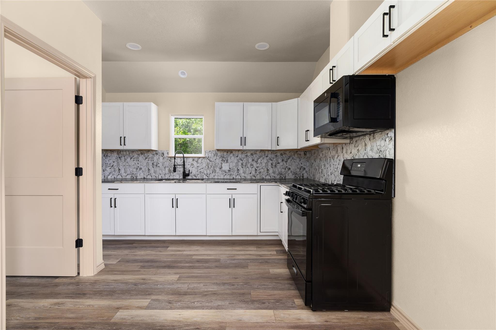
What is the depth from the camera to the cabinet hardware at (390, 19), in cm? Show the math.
Edges: (391, 5), (391, 31)
Actual size parallel to the image plane ≈ 14.7 cm
Size in pixels = 31 - 5 = 26 px
Focal length ≈ 230 px
Depth = focal length · actual size / size in pixels = 230 · 14.7 / 26 = 130.0 cm
